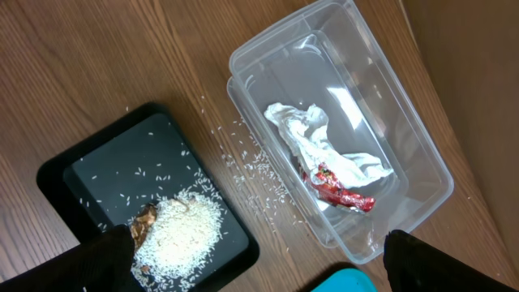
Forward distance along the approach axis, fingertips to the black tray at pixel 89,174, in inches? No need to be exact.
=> 10 inches forward.
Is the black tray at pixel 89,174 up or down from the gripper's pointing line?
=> Down.
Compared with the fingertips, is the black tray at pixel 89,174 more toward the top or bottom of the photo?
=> Top.
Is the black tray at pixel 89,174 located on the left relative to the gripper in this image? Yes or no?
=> Yes.
